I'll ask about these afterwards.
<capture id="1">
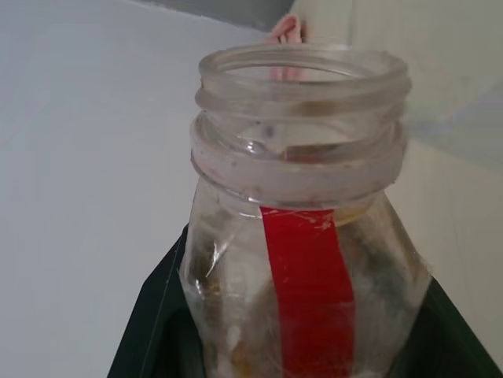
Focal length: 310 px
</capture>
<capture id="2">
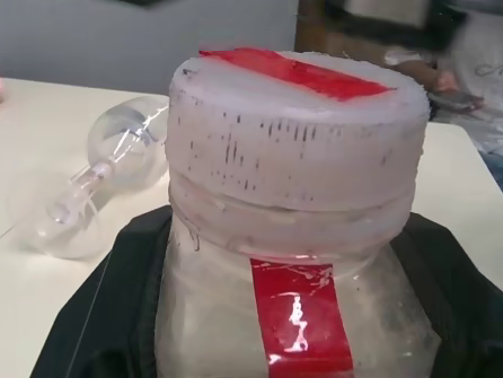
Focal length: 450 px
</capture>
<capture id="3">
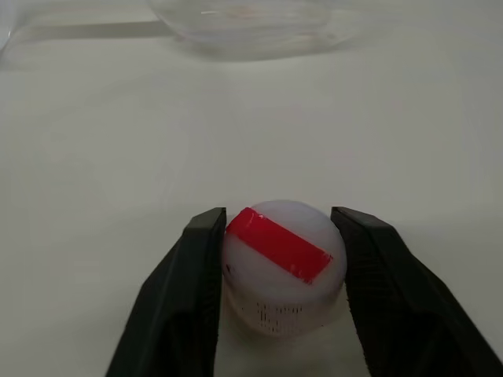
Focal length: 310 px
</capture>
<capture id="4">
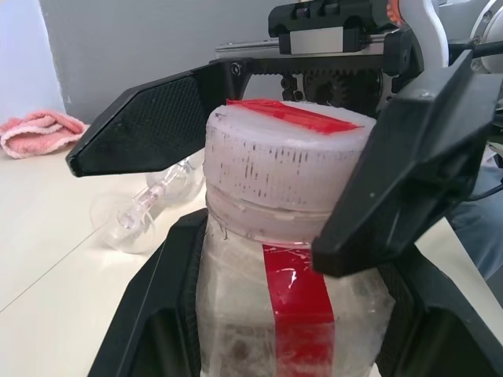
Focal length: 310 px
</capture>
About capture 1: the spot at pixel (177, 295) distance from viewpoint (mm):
65
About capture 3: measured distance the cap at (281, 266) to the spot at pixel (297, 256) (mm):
5
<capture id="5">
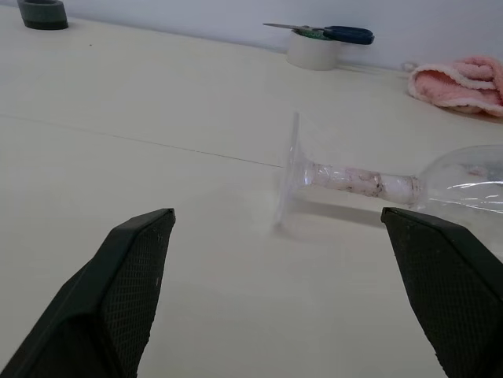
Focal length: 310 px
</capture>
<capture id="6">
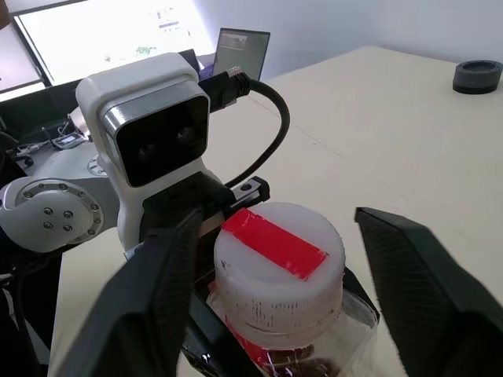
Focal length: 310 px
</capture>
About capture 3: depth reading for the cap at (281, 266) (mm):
79
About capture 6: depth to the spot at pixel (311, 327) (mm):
88
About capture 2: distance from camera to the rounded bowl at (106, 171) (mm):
342
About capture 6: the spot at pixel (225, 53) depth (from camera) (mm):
984
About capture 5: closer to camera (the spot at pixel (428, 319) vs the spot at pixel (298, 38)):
spot at pixel (428, 319)
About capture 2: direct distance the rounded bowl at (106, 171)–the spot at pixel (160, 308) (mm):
296
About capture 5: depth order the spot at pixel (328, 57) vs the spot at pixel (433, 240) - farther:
spot at pixel (328, 57)
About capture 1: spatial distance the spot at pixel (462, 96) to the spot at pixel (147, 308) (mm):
268
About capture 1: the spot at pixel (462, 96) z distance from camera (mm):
234
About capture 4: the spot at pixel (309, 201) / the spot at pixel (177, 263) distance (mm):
30
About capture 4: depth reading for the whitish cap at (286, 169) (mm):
57
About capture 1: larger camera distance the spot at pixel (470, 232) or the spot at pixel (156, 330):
spot at pixel (470, 232)
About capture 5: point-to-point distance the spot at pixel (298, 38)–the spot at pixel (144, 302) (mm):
490
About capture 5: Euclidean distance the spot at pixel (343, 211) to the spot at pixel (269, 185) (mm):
56
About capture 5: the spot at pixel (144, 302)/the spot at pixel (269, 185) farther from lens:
spot at pixel (269, 185)
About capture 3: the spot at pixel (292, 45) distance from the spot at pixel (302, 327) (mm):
159
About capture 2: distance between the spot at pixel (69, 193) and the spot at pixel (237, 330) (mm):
270
